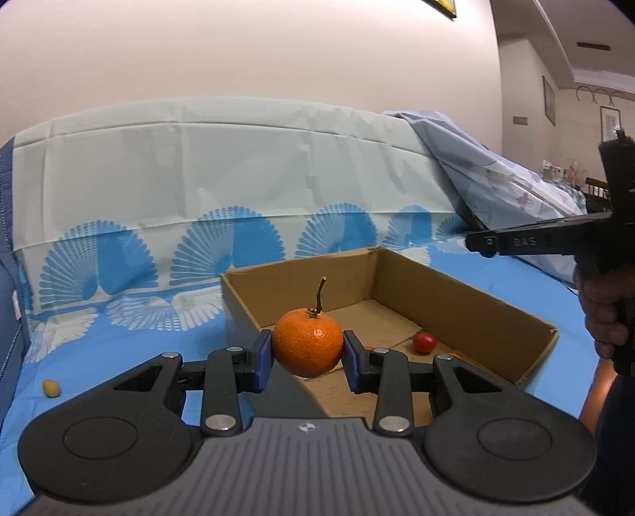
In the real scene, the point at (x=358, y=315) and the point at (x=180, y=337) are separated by 304 mm, point to point.
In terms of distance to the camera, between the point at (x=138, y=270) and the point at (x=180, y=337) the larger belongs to the point at (x=138, y=270).
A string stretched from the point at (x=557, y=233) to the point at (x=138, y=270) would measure 649 mm.
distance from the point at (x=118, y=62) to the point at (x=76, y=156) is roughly 323 mm
